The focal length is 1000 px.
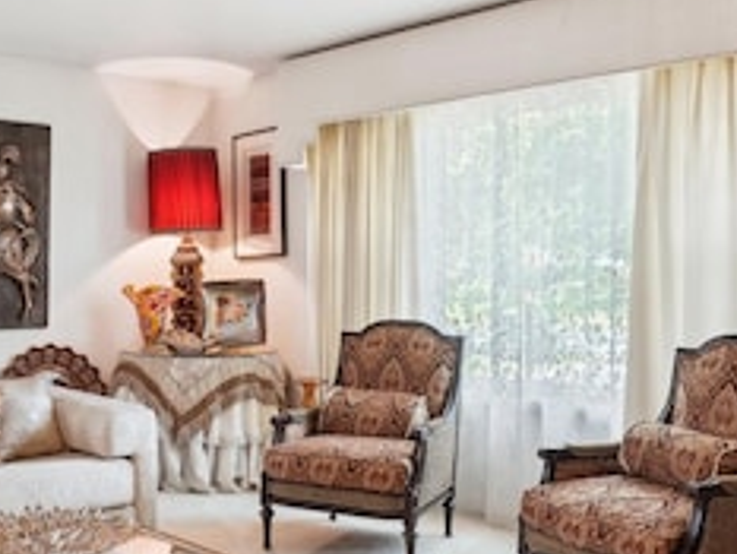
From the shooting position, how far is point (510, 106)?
5.16 metres

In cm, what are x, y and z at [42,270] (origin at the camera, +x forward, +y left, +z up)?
(561, 190, 4)

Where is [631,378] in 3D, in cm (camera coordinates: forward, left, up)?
(461, -114, -45)

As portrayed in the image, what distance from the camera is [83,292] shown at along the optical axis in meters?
5.83

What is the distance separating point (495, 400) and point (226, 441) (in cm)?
153

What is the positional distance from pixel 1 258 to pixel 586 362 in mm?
3167

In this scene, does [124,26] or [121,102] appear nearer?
[124,26]

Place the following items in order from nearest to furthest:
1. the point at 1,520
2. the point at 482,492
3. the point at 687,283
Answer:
the point at 1,520
the point at 687,283
the point at 482,492

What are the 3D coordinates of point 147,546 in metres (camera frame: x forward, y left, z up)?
(3.10, 0.71, -0.85)

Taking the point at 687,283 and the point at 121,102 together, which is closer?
the point at 687,283

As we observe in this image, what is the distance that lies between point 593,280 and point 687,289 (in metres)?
0.48

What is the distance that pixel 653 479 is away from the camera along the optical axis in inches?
151

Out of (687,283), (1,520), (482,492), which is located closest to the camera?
(1,520)

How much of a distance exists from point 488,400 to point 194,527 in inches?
64.6

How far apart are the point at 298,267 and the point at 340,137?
2.70 feet

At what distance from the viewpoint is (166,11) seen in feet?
15.5

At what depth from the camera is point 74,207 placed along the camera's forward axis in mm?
5782

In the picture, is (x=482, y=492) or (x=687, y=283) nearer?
(x=687, y=283)

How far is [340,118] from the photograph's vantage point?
18.0 ft

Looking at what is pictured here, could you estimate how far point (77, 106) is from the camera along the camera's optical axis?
5803 mm

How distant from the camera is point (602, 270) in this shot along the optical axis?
478cm

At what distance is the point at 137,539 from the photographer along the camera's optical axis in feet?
10.2

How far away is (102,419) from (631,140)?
274cm
